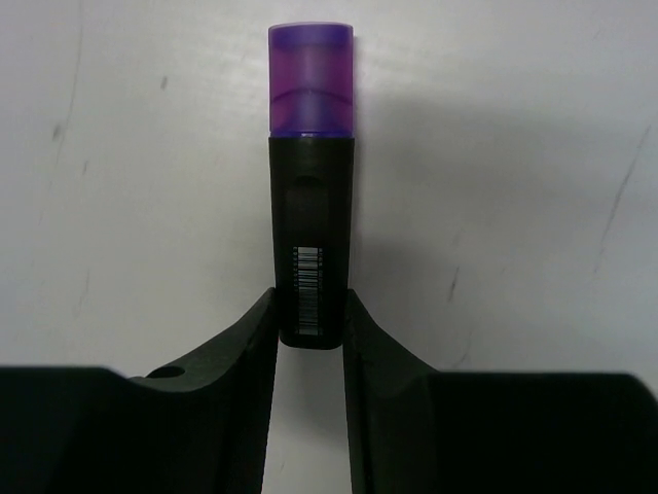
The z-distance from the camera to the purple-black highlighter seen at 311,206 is 12.6 centimeters.
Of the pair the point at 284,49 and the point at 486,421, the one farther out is the point at 284,49.
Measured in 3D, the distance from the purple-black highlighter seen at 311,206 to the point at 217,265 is 5.1 centimeters.
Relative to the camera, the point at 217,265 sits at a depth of 15.6 centimeters.
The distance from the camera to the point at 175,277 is 15.9 centimeters.
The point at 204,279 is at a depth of 15.8 centimeters.
